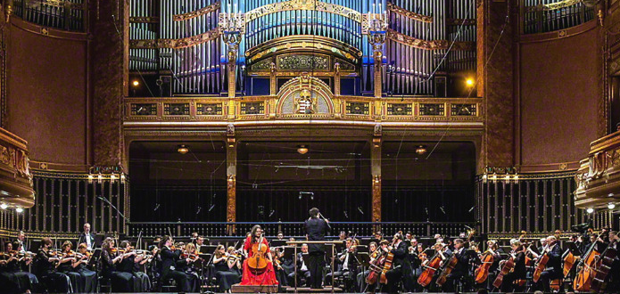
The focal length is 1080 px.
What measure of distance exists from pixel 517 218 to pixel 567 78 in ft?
11.2

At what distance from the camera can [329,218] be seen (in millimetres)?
28583

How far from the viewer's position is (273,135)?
994 inches

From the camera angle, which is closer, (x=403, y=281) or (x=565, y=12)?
(x=403, y=281)

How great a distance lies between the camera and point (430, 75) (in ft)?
86.5

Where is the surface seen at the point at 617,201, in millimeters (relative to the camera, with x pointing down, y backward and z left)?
(1079, -21330, -6054)

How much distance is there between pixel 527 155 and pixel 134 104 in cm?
923

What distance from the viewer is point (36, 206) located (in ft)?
79.7

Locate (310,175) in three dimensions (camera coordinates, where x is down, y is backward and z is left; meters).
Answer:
(0.75, -28.77, 0.00)

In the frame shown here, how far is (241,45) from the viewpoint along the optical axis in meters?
25.6

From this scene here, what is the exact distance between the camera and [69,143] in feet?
81.7

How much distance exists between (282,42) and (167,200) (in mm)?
5882

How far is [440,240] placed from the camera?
64.1 feet

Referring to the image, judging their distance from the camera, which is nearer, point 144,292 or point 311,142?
point 144,292

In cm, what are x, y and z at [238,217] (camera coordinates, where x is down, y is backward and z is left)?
(187, -2862, 188)

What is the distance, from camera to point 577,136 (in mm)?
24513

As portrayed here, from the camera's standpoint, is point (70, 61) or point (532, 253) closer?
point (532, 253)

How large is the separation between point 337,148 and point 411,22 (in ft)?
12.1

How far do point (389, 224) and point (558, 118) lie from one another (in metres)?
4.61

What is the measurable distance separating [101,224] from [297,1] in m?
6.90

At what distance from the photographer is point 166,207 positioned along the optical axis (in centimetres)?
2861
